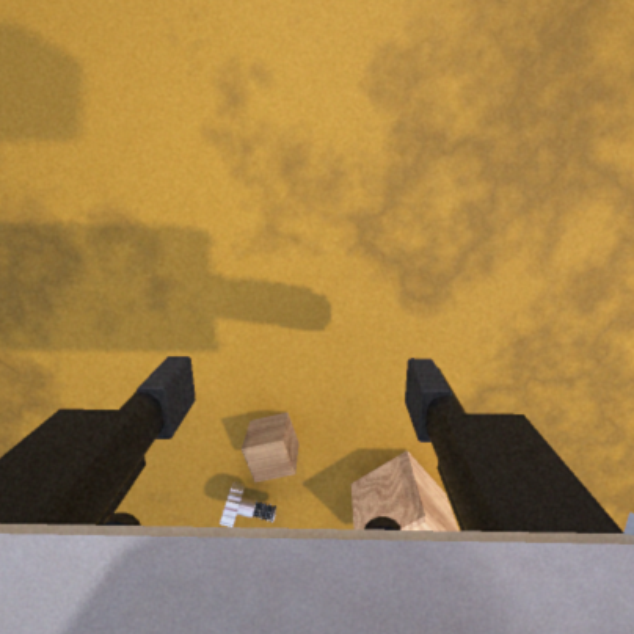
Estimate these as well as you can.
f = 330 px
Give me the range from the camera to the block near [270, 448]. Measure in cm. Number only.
16.2

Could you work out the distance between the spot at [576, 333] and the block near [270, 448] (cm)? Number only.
15.3

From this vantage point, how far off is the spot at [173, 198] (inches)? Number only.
5.3

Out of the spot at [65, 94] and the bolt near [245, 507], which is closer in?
spot at [65, 94]

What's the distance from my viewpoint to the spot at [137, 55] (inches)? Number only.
4.5

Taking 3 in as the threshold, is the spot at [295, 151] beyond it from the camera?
Yep.

